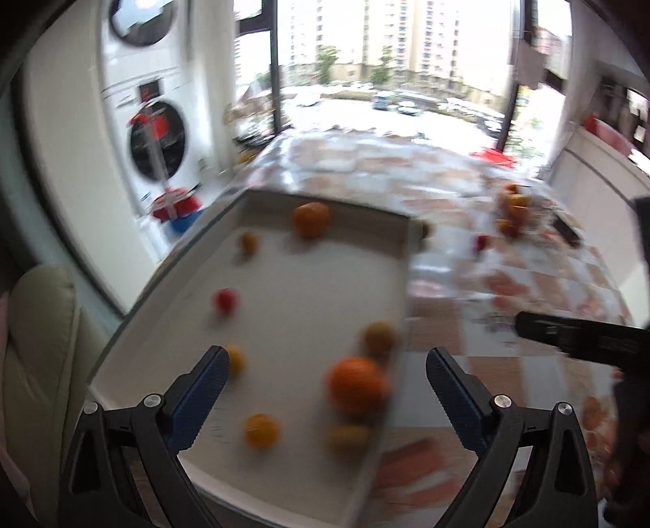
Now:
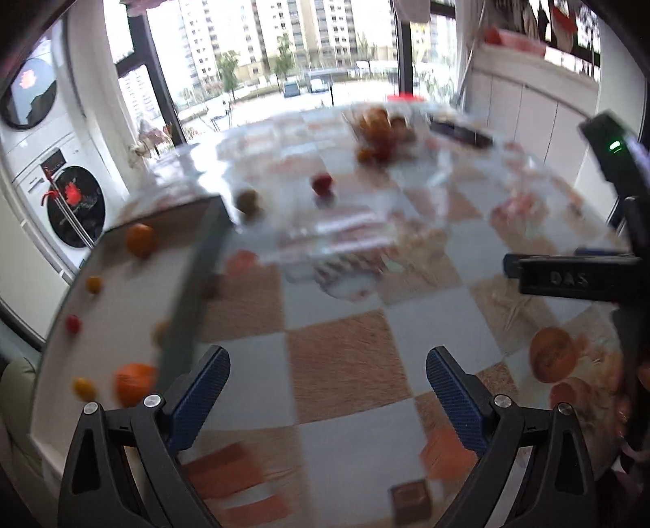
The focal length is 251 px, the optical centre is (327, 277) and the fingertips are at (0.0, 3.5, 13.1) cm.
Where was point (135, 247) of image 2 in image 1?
[308, 226]
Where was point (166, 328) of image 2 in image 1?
[395, 332]
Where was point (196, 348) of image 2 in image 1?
[402, 355]
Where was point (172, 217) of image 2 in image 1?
[349, 212]
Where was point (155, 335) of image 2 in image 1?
[372, 334]
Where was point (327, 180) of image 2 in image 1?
[486, 240]
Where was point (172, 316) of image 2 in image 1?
[399, 322]
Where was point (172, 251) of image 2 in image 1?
[346, 246]
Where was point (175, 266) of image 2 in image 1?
[362, 266]
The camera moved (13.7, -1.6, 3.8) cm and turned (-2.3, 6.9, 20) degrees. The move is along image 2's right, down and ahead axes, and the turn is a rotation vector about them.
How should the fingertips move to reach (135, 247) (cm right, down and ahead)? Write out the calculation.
In image 1: (308, 226)
Lens distortion: too large to triangulate
Depth: about 21.3 cm
Right of the camera: about -20.8 cm
Down from the camera: about -3.3 cm
Offset = (right, down, depth) - fingertips = (-20.8, -3.3, 21.3) - (0.0, 3.5, 13.1) = (-20.8, -6.8, 8.2) cm
Between the fingers? no
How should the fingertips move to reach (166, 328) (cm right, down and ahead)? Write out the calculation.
In image 1: (395, 332)
Lens distortion: too large to triangulate
Depth: about 13.0 cm
Right of the camera: about -9.9 cm
Down from the camera: about 3.2 cm
Offset = (right, down, depth) - fingertips = (-9.9, 3.2, 13.0) - (0.0, 3.5, 13.1) = (-9.9, -0.3, -0.1) cm
Between the fingers? no
